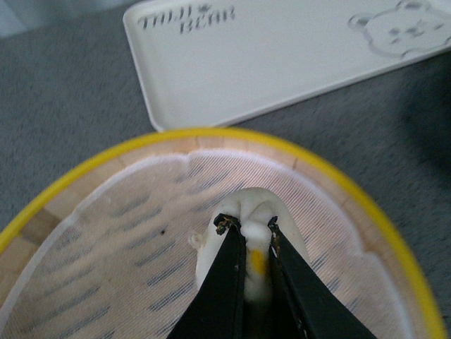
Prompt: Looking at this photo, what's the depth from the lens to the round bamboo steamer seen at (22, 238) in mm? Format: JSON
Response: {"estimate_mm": 155}

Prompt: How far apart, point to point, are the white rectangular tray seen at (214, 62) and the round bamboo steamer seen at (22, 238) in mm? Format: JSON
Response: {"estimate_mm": 251}

